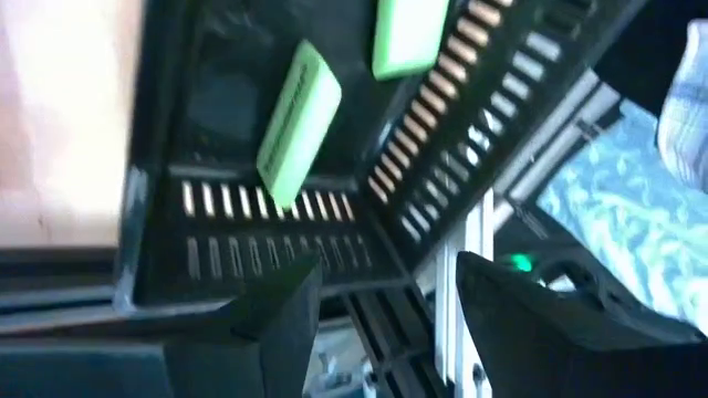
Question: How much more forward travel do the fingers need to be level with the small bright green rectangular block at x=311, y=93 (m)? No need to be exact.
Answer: Still 0.02 metres.

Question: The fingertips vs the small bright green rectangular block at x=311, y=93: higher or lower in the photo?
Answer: In the photo, the fingertips appear lower than the small bright green rectangular block at x=311, y=93.

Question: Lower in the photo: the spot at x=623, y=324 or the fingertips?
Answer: The spot at x=623, y=324 is lower in the photo.

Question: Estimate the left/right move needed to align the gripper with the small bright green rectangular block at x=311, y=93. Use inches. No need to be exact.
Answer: 1 inch to the left, roughly.

